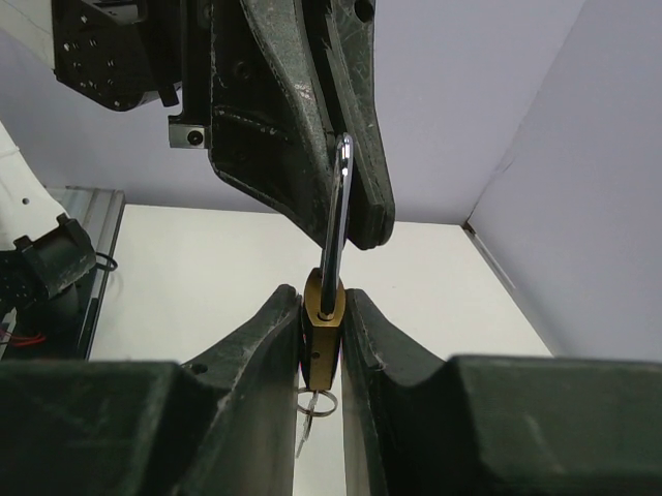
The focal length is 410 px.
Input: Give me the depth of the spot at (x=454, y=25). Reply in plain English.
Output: Somewhere near 65.3 centimeters.
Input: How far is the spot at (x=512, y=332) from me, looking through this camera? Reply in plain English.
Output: The spot at (x=512, y=332) sits about 69.7 centimeters away.
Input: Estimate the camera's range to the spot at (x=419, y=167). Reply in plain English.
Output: It's about 83.3 centimeters away.
